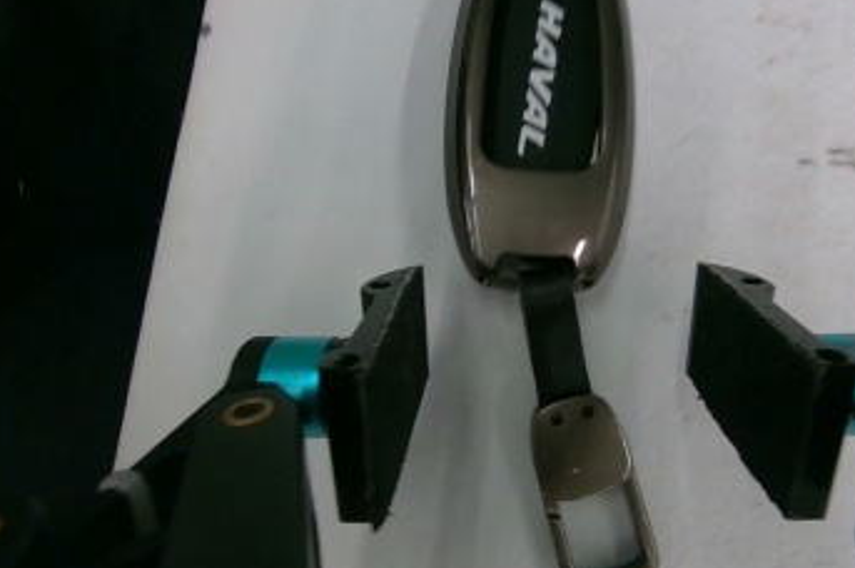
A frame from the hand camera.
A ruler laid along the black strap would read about 3.0 cm.
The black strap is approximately 1.1 cm in width.
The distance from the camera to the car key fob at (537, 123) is 11.8 cm.
